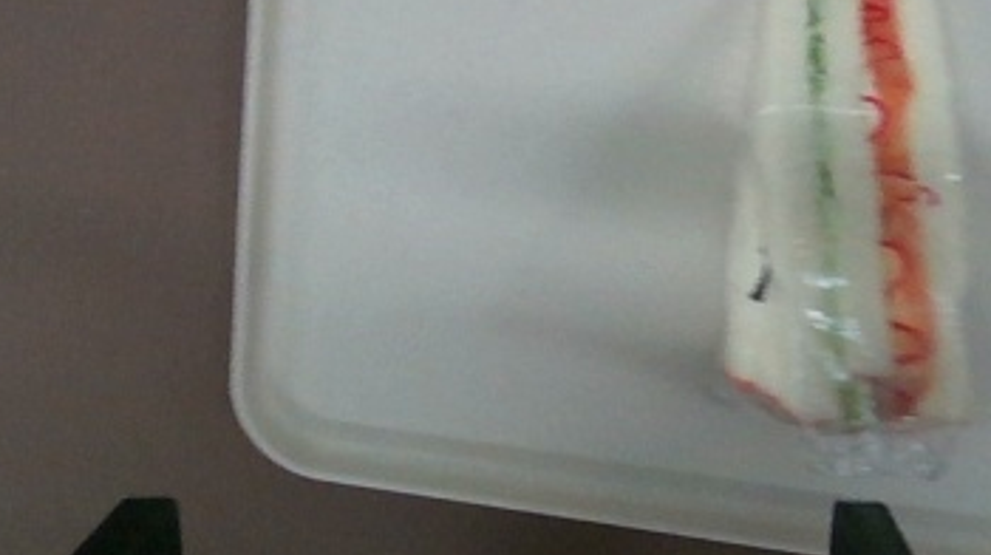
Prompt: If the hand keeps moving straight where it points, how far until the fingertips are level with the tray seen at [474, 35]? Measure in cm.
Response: 20 cm

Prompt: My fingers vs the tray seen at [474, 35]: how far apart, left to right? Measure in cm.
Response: left by 3 cm

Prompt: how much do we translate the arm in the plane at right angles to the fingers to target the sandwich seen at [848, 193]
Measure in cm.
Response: right by 8 cm, up by 2 cm

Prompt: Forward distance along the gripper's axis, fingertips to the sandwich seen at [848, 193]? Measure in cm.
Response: 14 cm

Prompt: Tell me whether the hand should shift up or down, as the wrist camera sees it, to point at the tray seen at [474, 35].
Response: up

